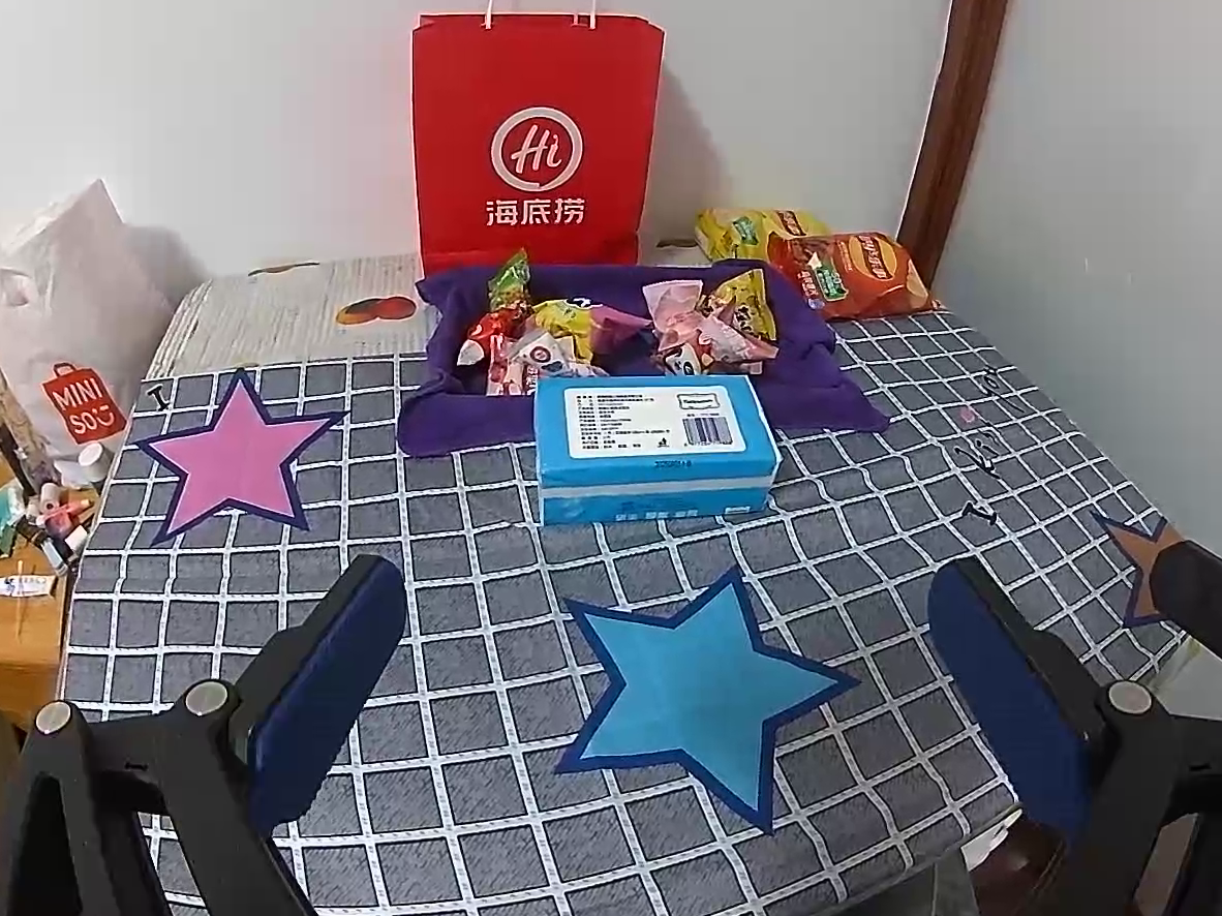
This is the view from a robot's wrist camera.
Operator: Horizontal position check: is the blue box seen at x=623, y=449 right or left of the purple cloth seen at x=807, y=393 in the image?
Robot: Left.
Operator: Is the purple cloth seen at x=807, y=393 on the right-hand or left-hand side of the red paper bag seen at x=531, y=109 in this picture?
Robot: Right.
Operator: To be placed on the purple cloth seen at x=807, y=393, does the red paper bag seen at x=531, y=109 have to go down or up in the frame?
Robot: Down.
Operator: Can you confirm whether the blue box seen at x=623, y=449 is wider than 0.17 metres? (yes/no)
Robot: No.
